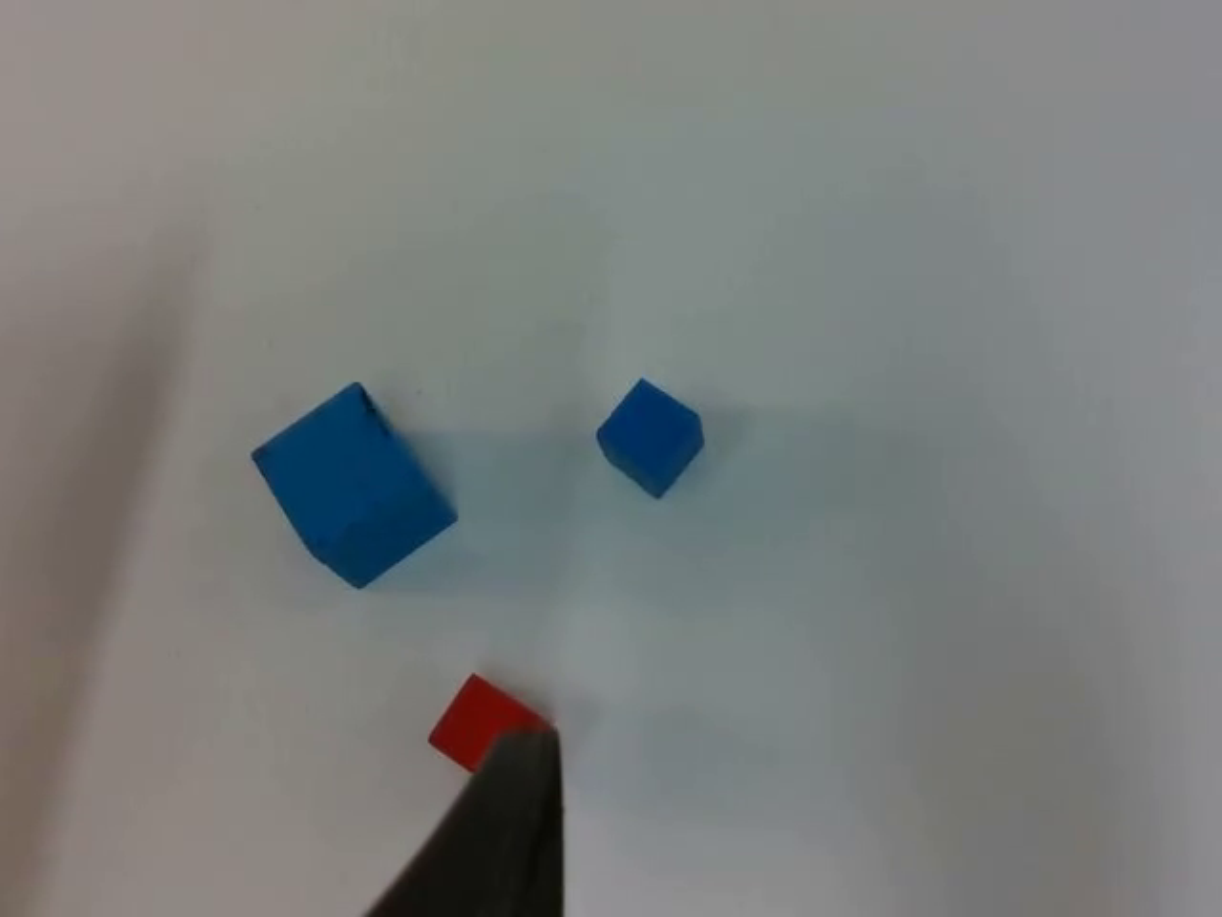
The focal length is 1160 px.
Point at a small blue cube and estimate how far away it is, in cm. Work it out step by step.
Location: (650, 436)
Endpoints: (615, 407), (688, 465)
Size in pixels = √((688 − 615)² + (465 − 407)²) = 93 px
Actual size ≈ 3.6 cm
Depth = focal length × actual size / size in pixels = 1160 × 3.6 / 93 = 44.9 cm
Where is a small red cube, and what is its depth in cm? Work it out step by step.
Location: (482, 719)
Endpoints: (464, 769), (512, 695)
Size in pixels = √((512 − 464)² + (769 − 695)²) = 88 px
Actual size ≈ 3.0 cm
Depth = focal length × actual size / size in pixels = 1160 × 3.0 / 88 = 39.5 cm
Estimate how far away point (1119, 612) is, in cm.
40.8
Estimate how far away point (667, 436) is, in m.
0.432
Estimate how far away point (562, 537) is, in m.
0.454
